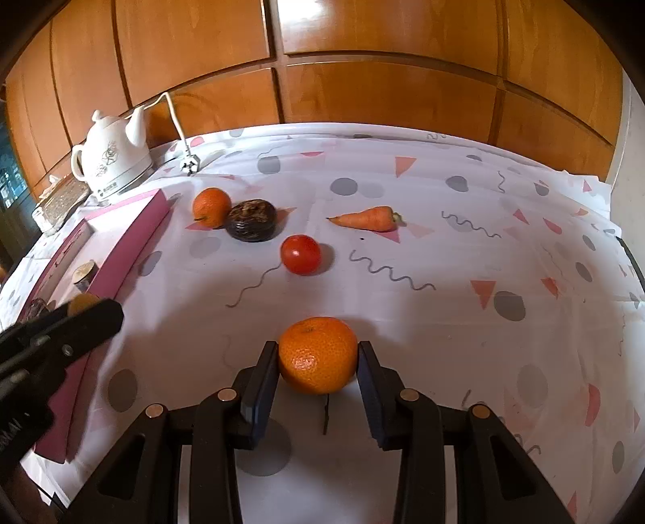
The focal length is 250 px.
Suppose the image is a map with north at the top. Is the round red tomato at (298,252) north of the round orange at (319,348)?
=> Yes.
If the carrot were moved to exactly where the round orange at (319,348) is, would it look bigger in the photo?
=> Yes.
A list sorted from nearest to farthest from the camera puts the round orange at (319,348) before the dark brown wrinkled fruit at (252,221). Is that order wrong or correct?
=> Correct.
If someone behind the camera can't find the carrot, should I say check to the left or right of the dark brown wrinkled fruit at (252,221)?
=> Right.
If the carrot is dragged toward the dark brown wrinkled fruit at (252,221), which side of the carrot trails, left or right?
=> Right.
